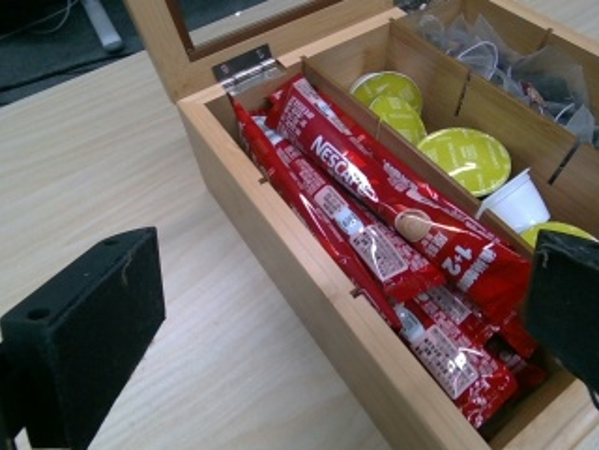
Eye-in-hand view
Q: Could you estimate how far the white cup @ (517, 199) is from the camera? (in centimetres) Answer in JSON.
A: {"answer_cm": 20.2}
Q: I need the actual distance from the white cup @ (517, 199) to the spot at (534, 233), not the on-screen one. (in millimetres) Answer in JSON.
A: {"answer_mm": 19}
